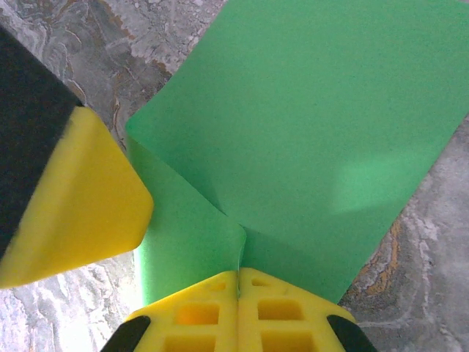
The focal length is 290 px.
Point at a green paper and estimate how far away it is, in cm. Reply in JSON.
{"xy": [308, 114], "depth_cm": 10.1}
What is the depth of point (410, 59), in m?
0.096
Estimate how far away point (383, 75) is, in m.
0.097
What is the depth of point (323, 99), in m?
0.101
